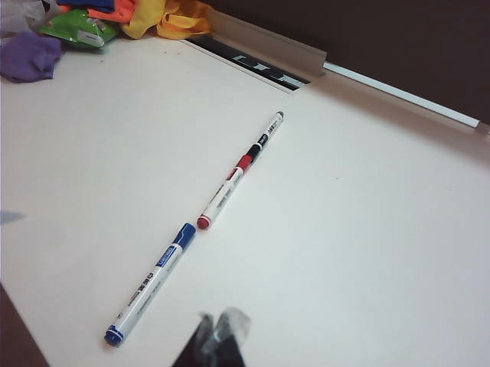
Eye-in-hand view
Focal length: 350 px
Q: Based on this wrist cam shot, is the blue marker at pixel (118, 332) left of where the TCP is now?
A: Yes.
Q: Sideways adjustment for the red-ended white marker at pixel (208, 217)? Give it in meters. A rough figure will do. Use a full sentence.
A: Taken left-right from the claw, the red-ended white marker at pixel (208, 217) is located 0.05 m left.
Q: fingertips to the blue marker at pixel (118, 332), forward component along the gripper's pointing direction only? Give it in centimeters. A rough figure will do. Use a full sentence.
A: The forward offset of the blue marker at pixel (118, 332) from the gripper's fingertips along the gripper's pointing direction is 13 cm.
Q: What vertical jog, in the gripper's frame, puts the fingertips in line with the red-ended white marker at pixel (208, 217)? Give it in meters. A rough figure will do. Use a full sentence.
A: In the gripper frame, the vertical correction needed to align with the red-ended white marker at pixel (208, 217) is 0.17 m down.
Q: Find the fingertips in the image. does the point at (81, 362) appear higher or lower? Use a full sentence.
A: The point at (81, 362) is lower in the image.
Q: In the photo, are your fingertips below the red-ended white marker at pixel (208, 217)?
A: Yes.
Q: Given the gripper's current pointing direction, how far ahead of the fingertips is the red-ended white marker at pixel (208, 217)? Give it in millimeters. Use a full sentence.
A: The approach-axis offset between the TCP and the red-ended white marker at pixel (208, 217) is 270 mm.
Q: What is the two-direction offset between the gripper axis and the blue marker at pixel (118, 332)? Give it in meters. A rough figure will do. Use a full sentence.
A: In gripper coordinates, pointing the fingers straight at the blue marker at pixel (118, 332) calls for a shift of 0.11 m left and 0.19 m down.
